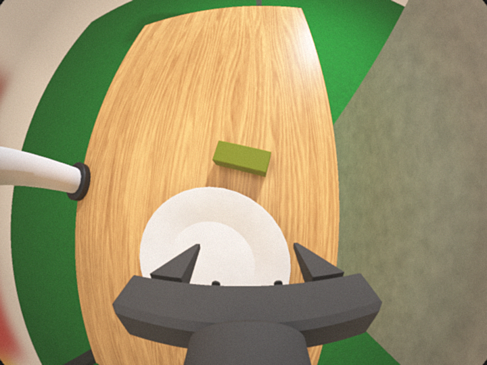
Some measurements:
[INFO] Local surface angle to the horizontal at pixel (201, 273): 0°
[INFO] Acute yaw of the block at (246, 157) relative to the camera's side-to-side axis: 15°
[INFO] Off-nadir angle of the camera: 13°
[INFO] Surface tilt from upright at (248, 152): 90°
